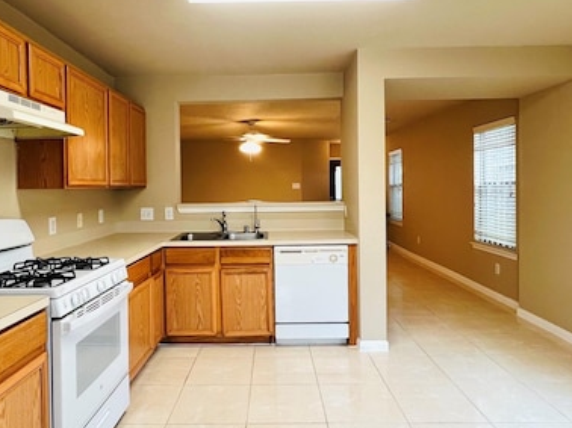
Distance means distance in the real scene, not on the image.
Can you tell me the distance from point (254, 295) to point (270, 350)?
45 cm

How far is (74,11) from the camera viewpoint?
8.50ft

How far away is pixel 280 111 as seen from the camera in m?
6.08

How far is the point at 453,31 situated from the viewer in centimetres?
309

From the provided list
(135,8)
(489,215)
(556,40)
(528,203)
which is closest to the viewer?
(135,8)

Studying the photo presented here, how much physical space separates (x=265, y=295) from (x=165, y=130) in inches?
72.6

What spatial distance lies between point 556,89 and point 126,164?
3.67 metres

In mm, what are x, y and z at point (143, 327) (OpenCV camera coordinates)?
(-1004, 787, 3066)

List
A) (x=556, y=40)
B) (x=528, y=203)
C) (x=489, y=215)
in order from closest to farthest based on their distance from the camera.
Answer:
(x=556, y=40) < (x=528, y=203) < (x=489, y=215)

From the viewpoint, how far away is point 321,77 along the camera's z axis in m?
4.17

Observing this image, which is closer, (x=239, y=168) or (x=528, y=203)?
(x=528, y=203)

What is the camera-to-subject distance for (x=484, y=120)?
17.3ft

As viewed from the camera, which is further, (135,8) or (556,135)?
(556,135)

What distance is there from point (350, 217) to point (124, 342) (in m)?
2.20

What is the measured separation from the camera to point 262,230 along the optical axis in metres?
4.27

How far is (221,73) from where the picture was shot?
13.3 ft

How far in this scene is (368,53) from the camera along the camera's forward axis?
11.3 ft

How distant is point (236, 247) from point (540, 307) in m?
2.81

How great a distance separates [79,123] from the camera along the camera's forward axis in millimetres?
2776

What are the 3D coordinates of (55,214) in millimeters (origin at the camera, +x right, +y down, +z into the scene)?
(-1633, -4, 3043)

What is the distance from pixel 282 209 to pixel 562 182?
2410 mm

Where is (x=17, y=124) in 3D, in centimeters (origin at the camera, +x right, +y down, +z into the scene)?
(-139, -46, 219)

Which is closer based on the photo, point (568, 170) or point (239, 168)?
point (568, 170)
